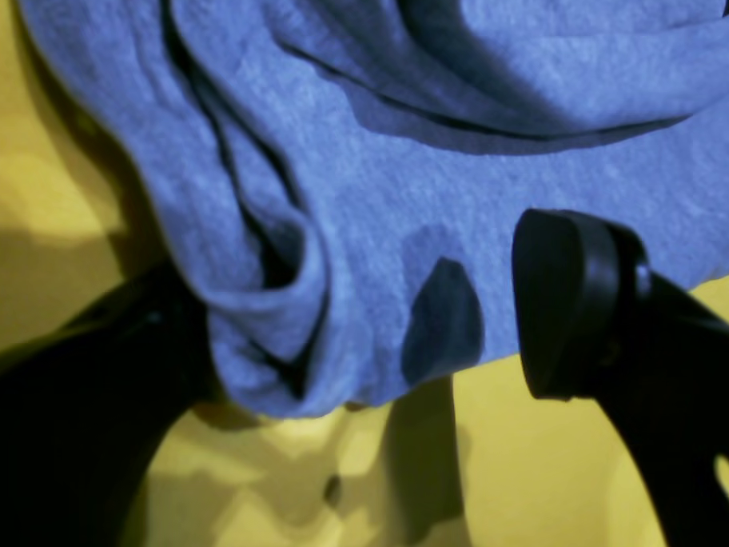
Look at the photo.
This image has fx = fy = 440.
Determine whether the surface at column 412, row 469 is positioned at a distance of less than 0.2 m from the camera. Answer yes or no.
yes
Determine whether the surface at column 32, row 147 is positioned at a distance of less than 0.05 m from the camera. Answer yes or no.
no
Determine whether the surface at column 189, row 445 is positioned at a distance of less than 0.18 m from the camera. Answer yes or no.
yes
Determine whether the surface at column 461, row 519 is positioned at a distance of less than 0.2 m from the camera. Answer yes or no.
yes
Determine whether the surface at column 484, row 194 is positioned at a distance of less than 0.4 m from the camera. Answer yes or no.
yes
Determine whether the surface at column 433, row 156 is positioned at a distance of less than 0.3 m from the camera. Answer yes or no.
yes
